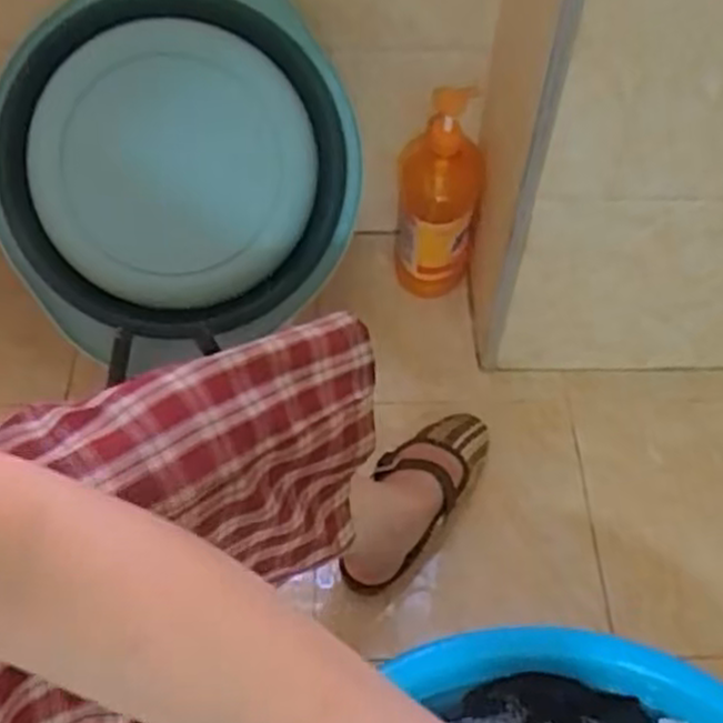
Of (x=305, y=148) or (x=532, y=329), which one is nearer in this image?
(x=305, y=148)

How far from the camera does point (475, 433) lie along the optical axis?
37.39 inches

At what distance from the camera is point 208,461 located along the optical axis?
478 mm

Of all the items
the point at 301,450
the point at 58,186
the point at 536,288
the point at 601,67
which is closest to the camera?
the point at 301,450

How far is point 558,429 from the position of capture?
1005 millimetres

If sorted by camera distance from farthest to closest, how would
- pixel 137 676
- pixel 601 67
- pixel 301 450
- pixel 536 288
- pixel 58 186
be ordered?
1. pixel 536 288
2. pixel 58 186
3. pixel 601 67
4. pixel 301 450
5. pixel 137 676

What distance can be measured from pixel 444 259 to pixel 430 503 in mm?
325

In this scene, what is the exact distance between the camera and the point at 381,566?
0.810 m

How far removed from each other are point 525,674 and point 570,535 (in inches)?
10.35

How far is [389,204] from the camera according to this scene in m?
1.134

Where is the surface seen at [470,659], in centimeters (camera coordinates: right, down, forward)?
(8.6, 23.5, 67.9)

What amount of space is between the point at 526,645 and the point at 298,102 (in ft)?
1.796

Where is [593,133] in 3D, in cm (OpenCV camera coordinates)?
(20.8, -20.4, 76.6)

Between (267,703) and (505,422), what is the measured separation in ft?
2.384

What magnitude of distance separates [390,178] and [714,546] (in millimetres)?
584

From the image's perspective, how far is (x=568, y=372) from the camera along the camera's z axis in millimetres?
1025

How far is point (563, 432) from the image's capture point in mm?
1004

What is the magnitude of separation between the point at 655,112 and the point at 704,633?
0.513 metres

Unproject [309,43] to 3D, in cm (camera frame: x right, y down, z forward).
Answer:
(-5.2, -31.8, 84.6)

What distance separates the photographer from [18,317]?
1.043m

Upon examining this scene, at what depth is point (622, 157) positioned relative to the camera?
30.95 inches

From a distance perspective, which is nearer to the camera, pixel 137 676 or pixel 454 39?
pixel 137 676

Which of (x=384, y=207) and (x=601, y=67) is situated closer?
(x=601, y=67)
